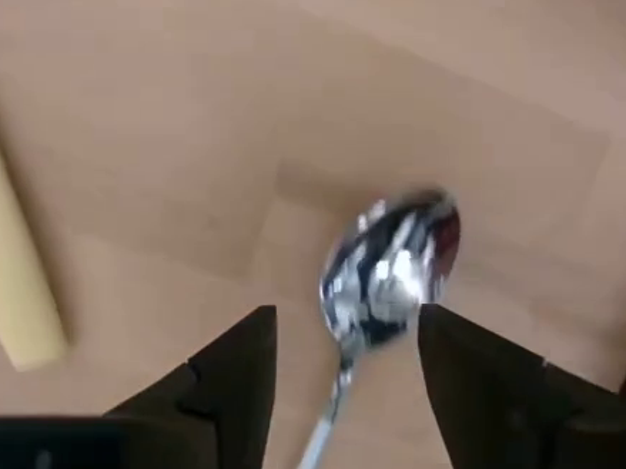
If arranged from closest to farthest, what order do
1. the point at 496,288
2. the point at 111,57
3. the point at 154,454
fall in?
the point at 154,454
the point at 111,57
the point at 496,288

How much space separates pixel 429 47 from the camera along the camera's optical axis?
6.35 inches

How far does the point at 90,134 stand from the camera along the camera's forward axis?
0.158 metres

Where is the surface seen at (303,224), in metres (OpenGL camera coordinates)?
(-0.004, 0.004, -0.169)

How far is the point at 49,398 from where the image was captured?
0.173 m

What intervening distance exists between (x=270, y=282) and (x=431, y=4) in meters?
0.112

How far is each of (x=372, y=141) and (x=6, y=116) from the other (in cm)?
12.7

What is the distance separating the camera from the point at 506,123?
16.8 cm

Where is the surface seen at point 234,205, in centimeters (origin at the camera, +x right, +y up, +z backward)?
(-2.8, 1.0, -16.6)

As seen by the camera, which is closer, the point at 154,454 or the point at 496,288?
the point at 154,454

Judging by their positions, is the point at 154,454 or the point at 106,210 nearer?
the point at 154,454

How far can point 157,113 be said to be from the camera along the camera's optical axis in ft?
0.520

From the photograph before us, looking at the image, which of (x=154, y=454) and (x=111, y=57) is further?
(x=111, y=57)

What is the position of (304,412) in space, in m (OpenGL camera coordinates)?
(-0.004, -0.071, -0.181)

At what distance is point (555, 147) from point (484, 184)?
0.096ft

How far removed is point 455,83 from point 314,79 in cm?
5.0

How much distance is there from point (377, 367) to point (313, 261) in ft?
0.164

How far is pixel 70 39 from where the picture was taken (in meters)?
0.152

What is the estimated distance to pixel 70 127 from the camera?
15.7cm

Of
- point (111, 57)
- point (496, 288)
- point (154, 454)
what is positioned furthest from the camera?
point (496, 288)

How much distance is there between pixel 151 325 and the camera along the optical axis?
171 mm

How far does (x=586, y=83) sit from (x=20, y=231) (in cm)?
20.8

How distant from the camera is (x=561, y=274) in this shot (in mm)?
179
